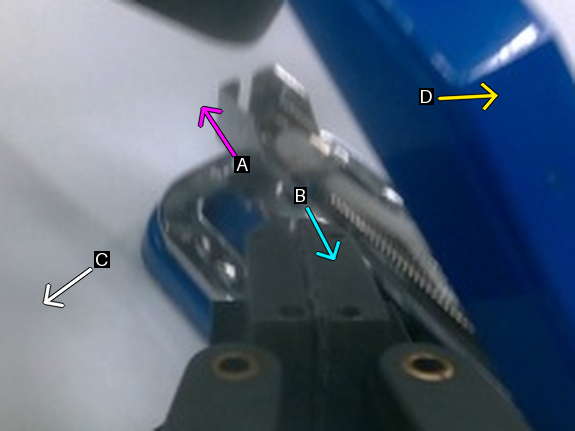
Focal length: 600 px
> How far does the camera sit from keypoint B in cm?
~8.0 cm
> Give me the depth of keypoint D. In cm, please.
~7.2 cm
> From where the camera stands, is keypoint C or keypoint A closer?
Keypoint C
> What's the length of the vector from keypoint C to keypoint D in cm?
~10.5 cm
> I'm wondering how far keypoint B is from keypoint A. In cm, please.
~11.3 cm
